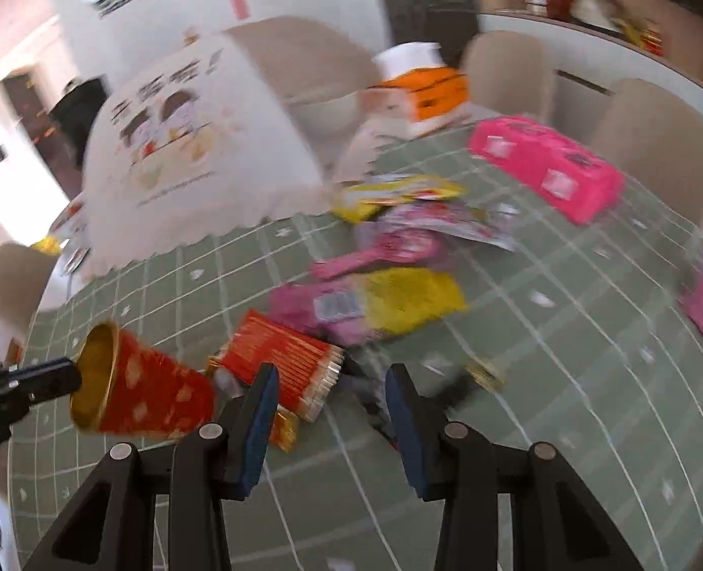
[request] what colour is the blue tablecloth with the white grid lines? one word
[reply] Green
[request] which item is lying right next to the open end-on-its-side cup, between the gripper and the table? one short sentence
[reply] A shiny red packet with gold edges is next to the cup.
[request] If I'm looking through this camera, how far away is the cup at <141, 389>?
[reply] 0.132 m, roughly.
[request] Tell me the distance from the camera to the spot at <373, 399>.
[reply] About 0.174 m from the camera.
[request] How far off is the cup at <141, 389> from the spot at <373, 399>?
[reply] Somewhere around 0.133 m.
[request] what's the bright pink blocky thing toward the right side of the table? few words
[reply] a pink plastic-wrapped pack
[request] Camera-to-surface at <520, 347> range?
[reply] Its depth is about 0.184 m.
